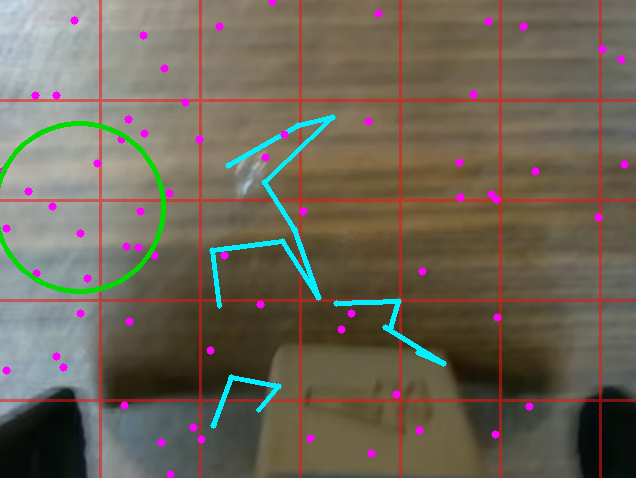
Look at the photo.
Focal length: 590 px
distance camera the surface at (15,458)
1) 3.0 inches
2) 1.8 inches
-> 1
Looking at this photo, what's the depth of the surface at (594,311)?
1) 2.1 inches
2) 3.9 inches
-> 2
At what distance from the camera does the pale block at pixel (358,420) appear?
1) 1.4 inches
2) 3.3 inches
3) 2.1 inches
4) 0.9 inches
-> 2
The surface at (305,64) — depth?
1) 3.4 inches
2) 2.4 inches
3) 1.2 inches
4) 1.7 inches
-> 1
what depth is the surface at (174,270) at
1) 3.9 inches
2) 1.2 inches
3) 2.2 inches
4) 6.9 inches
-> 1
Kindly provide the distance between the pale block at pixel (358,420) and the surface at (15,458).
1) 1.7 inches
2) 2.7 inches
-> 1
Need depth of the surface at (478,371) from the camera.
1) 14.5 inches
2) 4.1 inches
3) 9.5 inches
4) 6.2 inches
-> 2
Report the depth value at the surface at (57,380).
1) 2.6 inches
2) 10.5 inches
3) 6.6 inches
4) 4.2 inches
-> 4
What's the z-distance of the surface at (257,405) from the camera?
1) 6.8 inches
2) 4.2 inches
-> 2
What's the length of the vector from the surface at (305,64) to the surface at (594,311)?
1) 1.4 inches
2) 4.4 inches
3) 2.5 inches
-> 3
